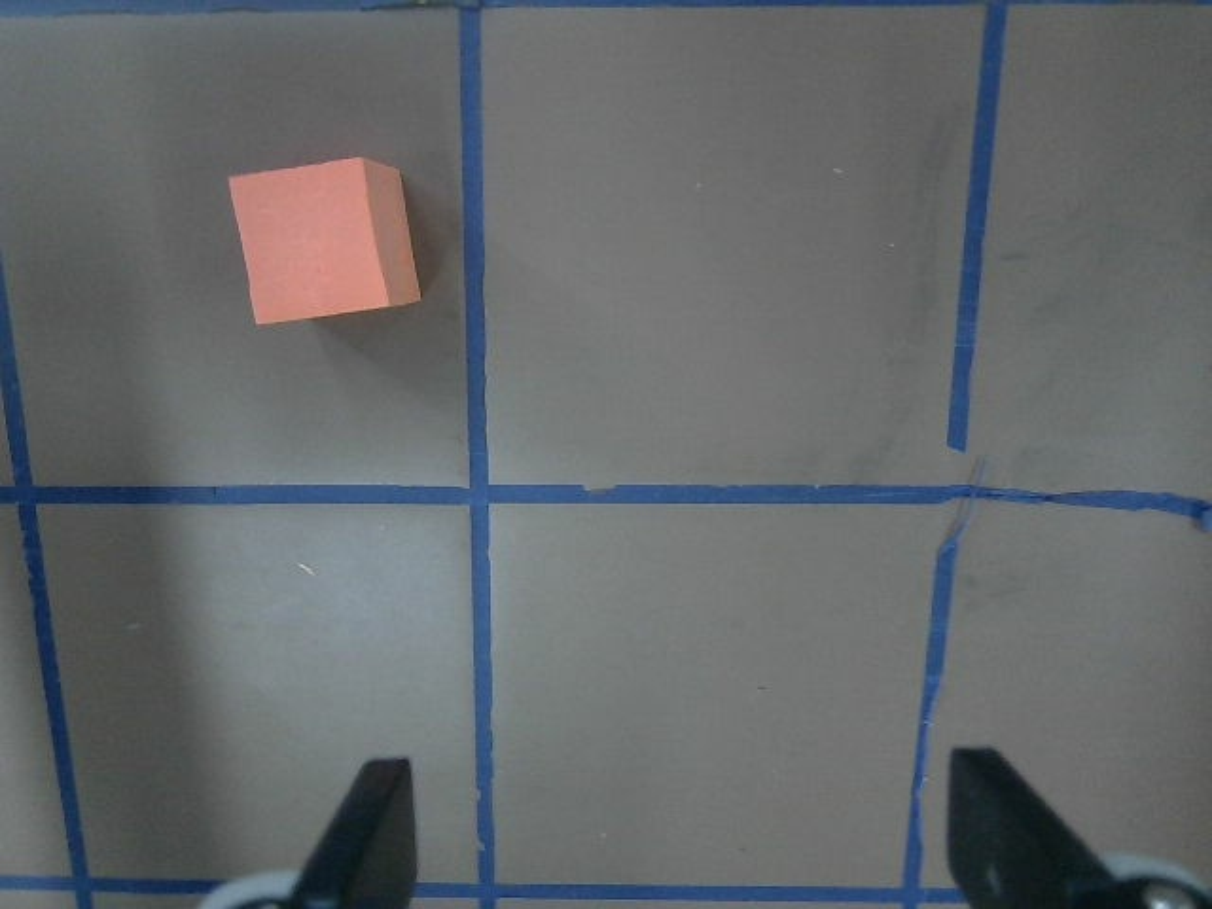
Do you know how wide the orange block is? 77 millimeters, roughly.
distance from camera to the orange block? The camera is 370 millimeters from the orange block.
